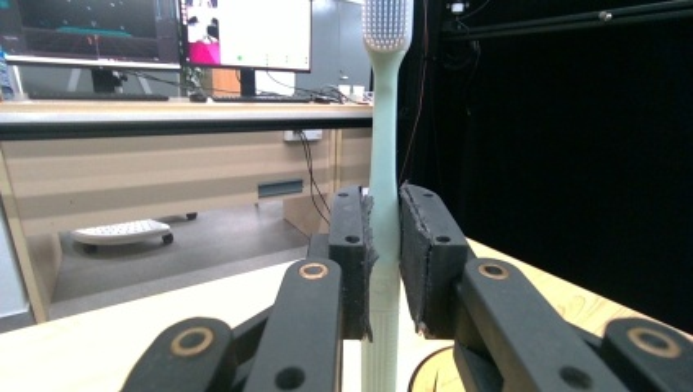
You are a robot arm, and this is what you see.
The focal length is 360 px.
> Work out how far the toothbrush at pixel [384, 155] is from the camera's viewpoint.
9.5cm
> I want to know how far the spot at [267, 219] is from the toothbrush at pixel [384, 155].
217.4cm
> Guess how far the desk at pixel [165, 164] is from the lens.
129.8cm
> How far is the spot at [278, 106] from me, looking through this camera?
133.8cm
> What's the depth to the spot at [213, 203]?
143.4cm
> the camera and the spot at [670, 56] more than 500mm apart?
yes
